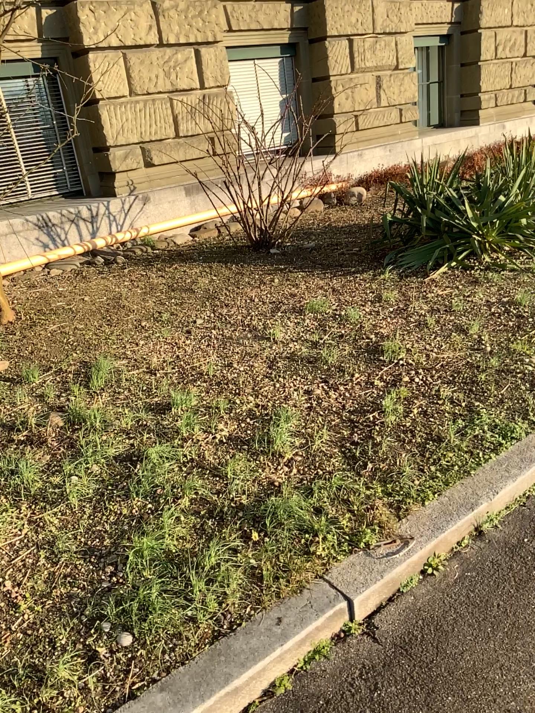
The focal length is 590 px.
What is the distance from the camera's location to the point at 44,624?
182cm

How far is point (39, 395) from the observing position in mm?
3133

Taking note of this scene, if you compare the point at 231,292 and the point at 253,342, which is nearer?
the point at 253,342

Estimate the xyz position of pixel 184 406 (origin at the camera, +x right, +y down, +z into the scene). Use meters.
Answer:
(-0.41, 0.29, 2.90)

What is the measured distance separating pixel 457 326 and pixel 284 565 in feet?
7.31

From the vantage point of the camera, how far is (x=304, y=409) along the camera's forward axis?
2.87 meters

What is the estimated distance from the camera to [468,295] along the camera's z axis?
13.6ft

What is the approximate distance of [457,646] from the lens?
67.4 inches

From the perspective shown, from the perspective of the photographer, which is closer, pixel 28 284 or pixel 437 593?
pixel 437 593

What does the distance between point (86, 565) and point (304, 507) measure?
0.79 metres

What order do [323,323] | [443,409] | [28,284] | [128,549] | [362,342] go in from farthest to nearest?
[28,284] → [323,323] → [362,342] → [443,409] → [128,549]

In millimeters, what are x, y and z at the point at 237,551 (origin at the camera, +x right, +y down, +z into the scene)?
(-100, 689, 2004)

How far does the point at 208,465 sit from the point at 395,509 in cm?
78

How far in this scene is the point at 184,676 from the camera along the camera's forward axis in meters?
1.61

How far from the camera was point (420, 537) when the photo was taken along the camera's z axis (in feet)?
6.60

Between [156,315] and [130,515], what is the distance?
2.20m

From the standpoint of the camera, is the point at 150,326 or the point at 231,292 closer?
the point at 150,326

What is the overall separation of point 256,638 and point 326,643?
0.23 m

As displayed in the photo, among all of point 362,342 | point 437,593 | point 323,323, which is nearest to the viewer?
point 437,593

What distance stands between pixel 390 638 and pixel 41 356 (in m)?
2.67

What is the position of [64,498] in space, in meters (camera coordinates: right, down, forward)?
(-0.81, 0.60, 2.35)

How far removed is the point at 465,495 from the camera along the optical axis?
2209 millimetres

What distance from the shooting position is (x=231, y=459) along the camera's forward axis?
248 cm
